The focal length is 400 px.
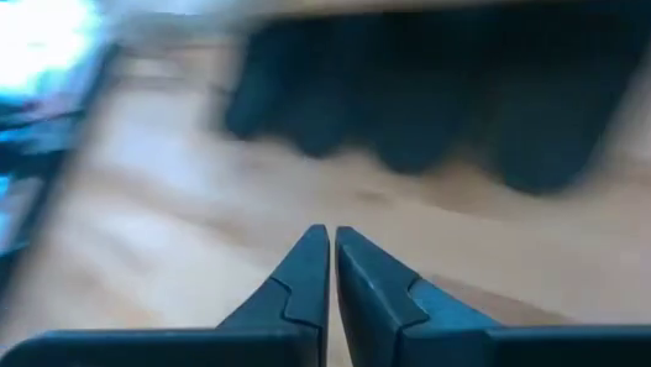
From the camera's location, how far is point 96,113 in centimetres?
56.4

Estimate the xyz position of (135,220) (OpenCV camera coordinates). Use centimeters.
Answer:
(-21.5, 4.2, 44.3)

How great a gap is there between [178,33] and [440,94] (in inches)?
6.64

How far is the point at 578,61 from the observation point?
0.763 feet

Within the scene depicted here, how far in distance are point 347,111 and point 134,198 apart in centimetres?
29.1

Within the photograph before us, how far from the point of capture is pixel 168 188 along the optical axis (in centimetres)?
43.1

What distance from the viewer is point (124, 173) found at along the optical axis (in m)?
0.483

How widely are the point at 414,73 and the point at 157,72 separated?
0.374 m

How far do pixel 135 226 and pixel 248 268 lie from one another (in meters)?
0.175

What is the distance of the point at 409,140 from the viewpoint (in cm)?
28.1

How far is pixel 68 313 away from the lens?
457 millimetres

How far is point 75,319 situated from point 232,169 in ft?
0.862

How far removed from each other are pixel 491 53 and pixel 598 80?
0.193 ft

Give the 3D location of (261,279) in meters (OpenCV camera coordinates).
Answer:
(-0.055, 0.081, 0.339)

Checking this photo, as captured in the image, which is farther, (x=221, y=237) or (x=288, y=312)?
(x=221, y=237)

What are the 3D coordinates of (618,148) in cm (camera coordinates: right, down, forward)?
(16.4, -2.0, 23.3)

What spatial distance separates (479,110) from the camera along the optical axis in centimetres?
25.7

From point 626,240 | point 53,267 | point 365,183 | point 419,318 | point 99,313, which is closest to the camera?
point 419,318

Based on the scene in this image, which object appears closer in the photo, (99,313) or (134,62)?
(99,313)

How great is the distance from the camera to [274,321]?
0.198 feet

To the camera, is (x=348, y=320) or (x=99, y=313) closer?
(x=348, y=320)

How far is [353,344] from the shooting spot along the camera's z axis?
87 mm

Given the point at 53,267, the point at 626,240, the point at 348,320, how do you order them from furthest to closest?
the point at 53,267
the point at 626,240
the point at 348,320
